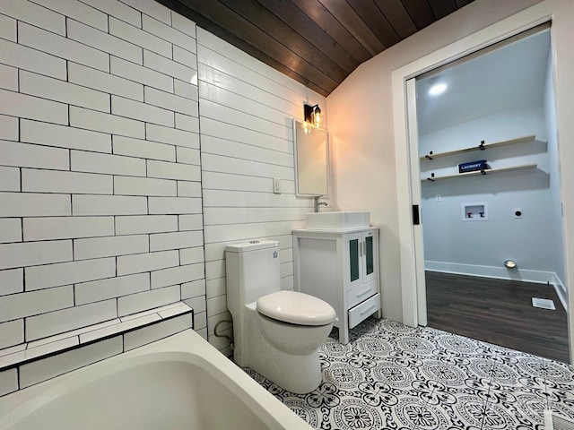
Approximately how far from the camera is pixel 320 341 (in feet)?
4.26

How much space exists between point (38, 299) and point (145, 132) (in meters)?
0.94

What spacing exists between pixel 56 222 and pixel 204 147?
87 centimetres

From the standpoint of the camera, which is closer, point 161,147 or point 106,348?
point 106,348

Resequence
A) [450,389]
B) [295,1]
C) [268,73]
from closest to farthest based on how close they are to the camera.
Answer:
1. [450,389]
2. [295,1]
3. [268,73]

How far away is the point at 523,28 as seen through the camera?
5.04 ft

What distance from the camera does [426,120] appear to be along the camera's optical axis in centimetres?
360

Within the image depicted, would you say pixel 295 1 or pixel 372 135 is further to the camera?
pixel 372 135

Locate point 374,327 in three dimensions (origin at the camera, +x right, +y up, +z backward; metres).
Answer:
(0.75, -0.96, -2.06)

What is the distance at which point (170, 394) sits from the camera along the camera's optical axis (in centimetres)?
105

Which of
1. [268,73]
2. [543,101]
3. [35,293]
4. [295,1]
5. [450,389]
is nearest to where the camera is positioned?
[35,293]

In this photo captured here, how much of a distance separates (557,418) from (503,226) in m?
2.89

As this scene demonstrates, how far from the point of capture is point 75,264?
3.72ft

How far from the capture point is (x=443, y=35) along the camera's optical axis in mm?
1861

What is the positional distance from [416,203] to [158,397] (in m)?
2.12

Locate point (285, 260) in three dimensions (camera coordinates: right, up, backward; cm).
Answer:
(-1, -40, -211)

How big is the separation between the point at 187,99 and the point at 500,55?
9.19 ft

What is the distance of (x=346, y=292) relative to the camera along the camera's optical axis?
182 cm

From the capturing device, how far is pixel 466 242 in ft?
11.8

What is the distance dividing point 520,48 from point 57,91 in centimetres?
347

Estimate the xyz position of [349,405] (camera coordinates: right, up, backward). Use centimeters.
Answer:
(32, -98, -123)

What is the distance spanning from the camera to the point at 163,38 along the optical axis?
1.45 metres

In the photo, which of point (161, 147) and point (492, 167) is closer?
point (161, 147)
